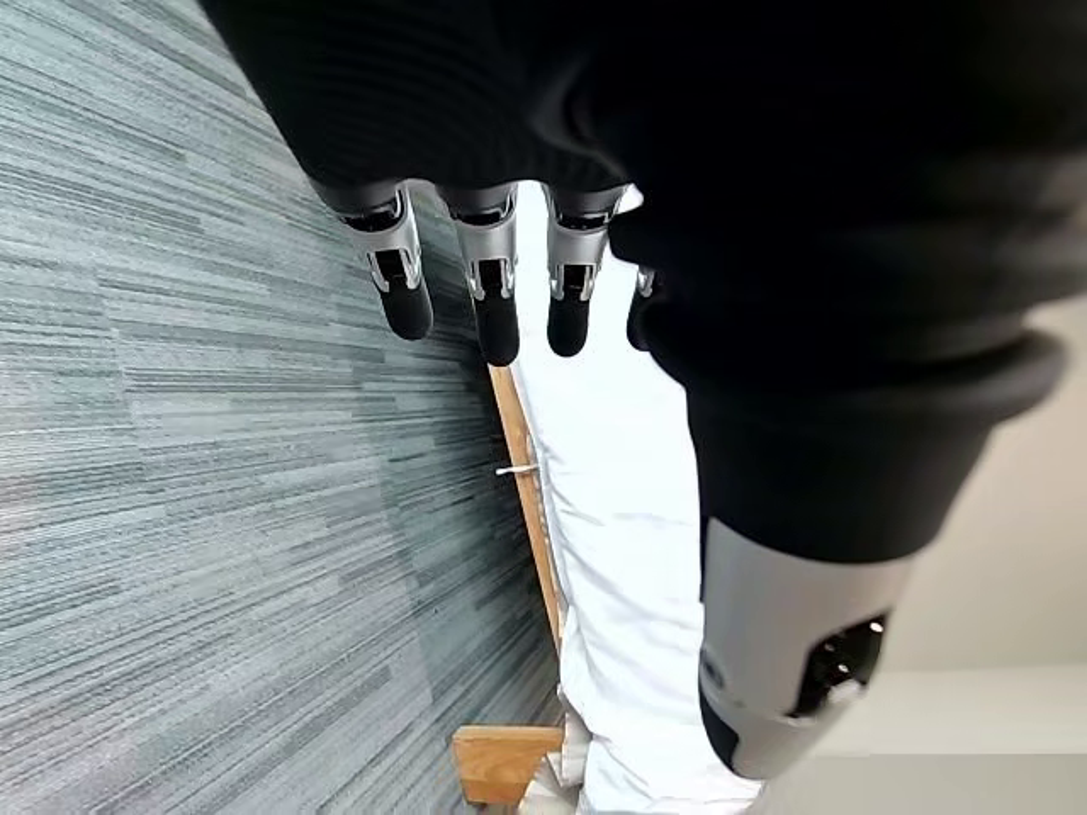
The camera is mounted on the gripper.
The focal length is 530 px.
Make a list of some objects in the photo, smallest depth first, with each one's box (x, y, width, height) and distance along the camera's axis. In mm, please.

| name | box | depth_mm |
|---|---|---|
| white bedsheet | [515, 183, 243, 632] | 817 |
| wooden bed frame | [452, 368, 112, 437] | 961 |

